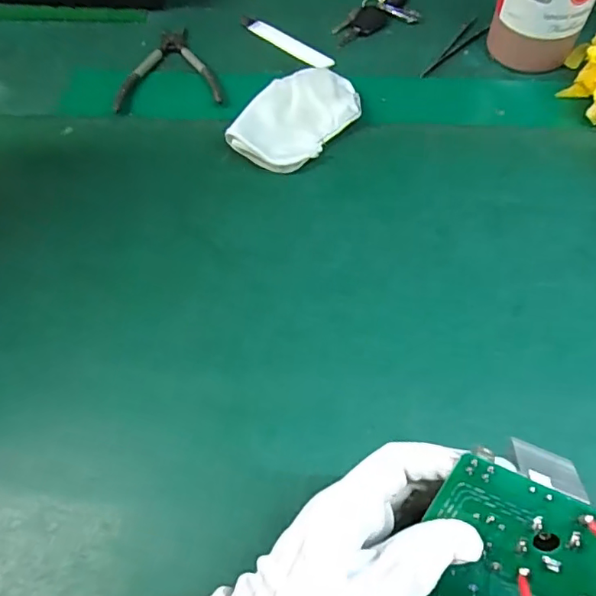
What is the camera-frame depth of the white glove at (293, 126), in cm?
50.5
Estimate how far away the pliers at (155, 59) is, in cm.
56.0
